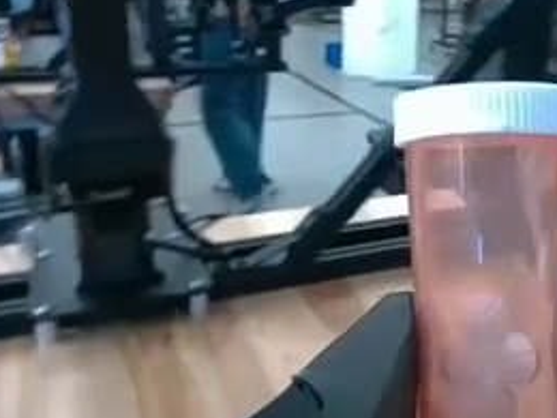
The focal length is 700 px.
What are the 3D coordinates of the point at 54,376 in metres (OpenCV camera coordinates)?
(-0.147, 0.113, 0.514)

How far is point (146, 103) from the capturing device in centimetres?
54.0

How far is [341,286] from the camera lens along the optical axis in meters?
0.617

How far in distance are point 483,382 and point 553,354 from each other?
0.011m

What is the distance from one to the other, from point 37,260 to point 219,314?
165 mm

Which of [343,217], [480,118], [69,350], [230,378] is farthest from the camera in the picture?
[343,217]

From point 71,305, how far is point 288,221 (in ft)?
0.883

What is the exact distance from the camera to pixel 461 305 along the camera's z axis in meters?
0.092

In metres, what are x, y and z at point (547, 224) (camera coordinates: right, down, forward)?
(0.037, 0.002, 0.090)

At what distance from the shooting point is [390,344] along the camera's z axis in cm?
8.5

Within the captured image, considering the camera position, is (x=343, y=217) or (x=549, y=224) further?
(x=343, y=217)

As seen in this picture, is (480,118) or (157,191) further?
(157,191)

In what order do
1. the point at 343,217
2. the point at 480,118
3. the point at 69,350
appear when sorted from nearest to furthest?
the point at 480,118
the point at 69,350
the point at 343,217

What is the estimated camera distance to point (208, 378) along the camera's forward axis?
19.58 inches

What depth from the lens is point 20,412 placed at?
0.477 metres

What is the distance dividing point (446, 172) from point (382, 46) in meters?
5.163

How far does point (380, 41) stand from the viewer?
504.9cm

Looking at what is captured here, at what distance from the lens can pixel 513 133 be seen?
0.291ft

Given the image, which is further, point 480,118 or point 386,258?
point 386,258

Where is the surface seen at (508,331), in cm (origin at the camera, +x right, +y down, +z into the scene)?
(3.1, 1.7, 9.0)

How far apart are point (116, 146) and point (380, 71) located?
15.663 ft

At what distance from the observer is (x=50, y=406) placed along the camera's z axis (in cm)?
48.1

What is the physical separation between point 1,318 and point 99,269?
7.4cm
